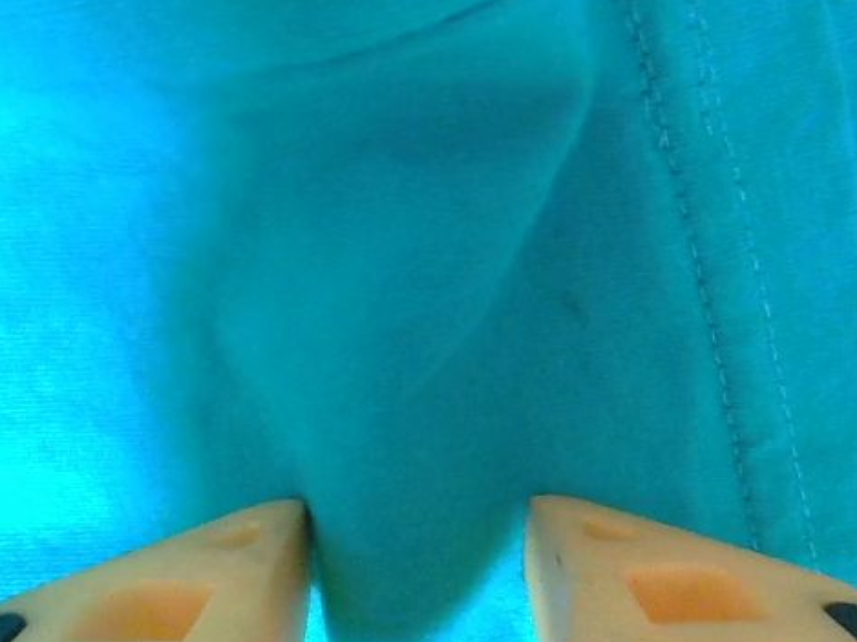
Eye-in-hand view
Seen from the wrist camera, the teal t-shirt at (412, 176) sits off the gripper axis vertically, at 5 cm up.
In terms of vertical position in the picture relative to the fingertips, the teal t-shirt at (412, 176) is further up.
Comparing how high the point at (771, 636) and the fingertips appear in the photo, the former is lower.
